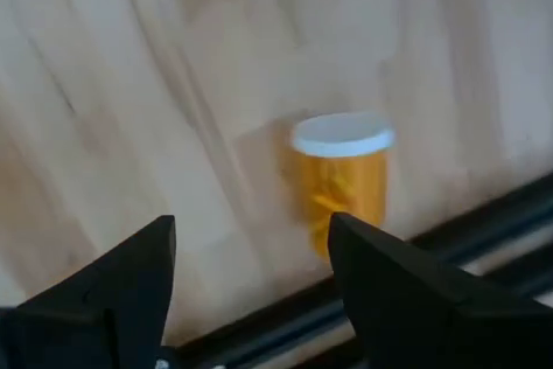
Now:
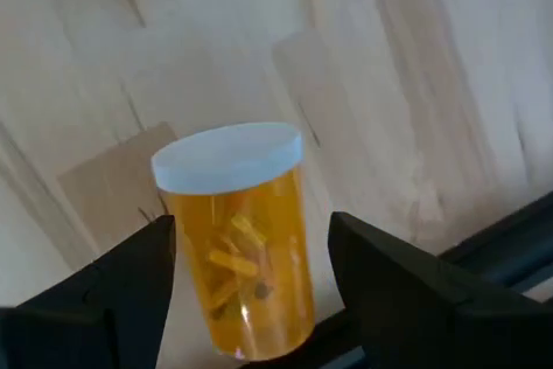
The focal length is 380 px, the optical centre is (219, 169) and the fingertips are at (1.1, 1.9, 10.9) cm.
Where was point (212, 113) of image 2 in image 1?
[333, 104]
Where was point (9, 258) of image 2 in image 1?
[191, 188]
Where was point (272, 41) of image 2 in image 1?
[376, 60]
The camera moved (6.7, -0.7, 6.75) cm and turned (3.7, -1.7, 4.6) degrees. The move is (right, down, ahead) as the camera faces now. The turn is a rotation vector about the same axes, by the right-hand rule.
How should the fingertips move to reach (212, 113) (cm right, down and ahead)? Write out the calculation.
Match in image 1: (333, 104)
Lens distortion: small
Without the rotation = (333, 104) rotated by (-3.7, 1.7, -4.6) degrees = (340, 119)
Disparity in x = 340 - 212 = 128 px
Pixels from centre = 340 - 219 = 121 px
Depth = (focal length · move right - pixels from centre · move ahead) / disparity = (380 · 6.7 - 121 · 6.75) / 128 = (2546 - 816.75) / 128 = 1729.25 / 128 = 13.5 cm
Right of the camera = (x - centre x) · depth / focal length = (212 - 219) · 13.5 / 380 = -0.2 cm
Down from the camera = (y - centre y) · depth / focal length = (113 - 169) · 13.5 / 380 = -2.0 cm
From the fingertips = (right, down, depth) - fingertips = (-0.2, -2.0, 13.5) - (1.1, 1.9, 10.9) = (-1.3, -3.9, 2.6) cm
Between the fingers? no
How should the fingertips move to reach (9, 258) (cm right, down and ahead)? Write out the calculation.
Match in image 1: (191, 188)
Lens distortion: small
Without the rotation = (191, 188) rotated by (-3.7, 1.7, -4.6) degrees = (205, 214)
Disparity in x = 205 - 9 = 196 px
Pixels from centre = 205 - 219 = -14 px
Depth = (focal length · move right - pixels from centre · move ahead) / disparity = (380 · 6.7 - (-14) · 6.75) / 196 = (2546 - (-94.5)) / 196 = 2640.5 / 196 = 13.5 cm
Right of the camera = (x - centre x) · depth / focal length = (9 - 219) · 13.5 / 380 = -7.5 cm
Down from the camera = (y - centre y) · depth / focal length = (258 - 169) · 13.5 / 380 = 3.2 cm
From the fingertips = (right, down, depth) - fingertips = (-7.5, 3.2, 13.5) - (1.1, 1.9, 10.9) = (-8.6, 1.3, 2.6) cm
Between the fingers? no
